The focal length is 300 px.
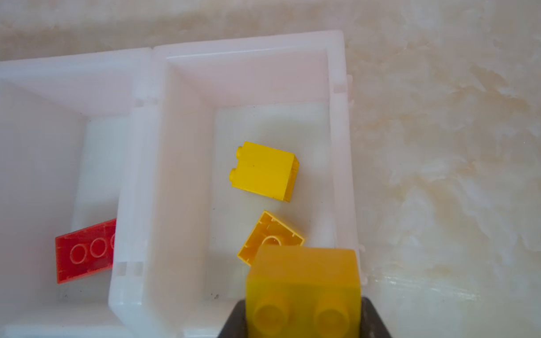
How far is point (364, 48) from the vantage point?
0.249 m

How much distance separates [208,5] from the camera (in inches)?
11.55

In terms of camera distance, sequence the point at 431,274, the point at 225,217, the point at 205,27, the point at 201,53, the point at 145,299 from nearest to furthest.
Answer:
1. the point at 145,299
2. the point at 201,53
3. the point at 431,274
4. the point at 225,217
5. the point at 205,27

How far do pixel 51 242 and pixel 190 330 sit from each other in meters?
0.140

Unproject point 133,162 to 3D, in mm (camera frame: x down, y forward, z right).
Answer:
(-4, 181, -78)

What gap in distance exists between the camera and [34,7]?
0.333 meters

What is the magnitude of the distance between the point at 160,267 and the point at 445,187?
0.201 m

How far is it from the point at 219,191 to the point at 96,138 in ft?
0.411

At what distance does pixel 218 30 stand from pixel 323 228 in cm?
19.8

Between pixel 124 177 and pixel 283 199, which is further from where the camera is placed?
pixel 283 199

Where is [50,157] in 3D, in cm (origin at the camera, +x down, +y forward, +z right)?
(-1.0, 25.1, -17.1)

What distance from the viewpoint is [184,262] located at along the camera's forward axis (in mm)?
202

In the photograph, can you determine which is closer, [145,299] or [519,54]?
[145,299]

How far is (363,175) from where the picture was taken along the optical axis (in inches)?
9.03

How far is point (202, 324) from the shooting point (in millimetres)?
194

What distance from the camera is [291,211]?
0.235 meters

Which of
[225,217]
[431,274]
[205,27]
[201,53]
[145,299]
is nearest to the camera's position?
[145,299]

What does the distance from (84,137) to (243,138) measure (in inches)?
5.81

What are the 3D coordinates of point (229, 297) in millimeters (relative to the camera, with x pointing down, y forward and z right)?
(88, 230, -29)

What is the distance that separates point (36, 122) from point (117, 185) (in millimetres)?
71

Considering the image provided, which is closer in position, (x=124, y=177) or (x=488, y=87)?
(x=124, y=177)

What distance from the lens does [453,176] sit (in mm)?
215

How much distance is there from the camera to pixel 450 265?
0.675ft
